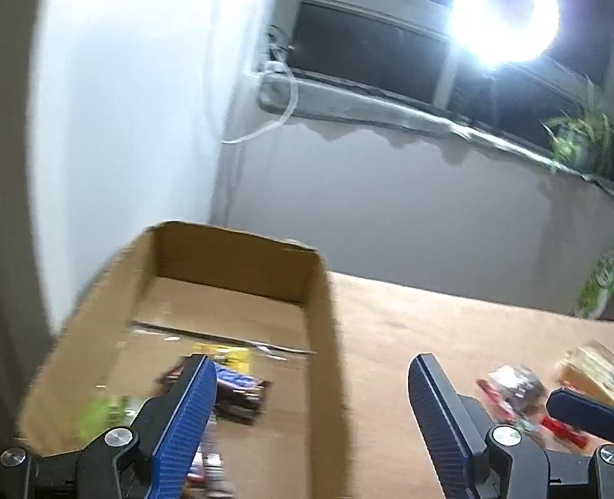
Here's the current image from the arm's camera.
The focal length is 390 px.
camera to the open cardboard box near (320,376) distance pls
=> 26.8 centimeters
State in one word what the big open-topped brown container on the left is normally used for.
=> Storage
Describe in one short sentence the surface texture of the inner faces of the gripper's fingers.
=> They have fine ridges running across them.
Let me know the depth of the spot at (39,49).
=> 12.1 centimeters
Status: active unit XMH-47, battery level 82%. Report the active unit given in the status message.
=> The active unit is XMH-47.
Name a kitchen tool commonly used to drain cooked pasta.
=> A colander
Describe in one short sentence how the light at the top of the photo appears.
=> It is a very bright, overexposed white glow.
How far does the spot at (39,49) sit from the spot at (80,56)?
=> 4.7 centimeters
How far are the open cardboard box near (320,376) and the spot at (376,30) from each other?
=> 150.1 centimeters
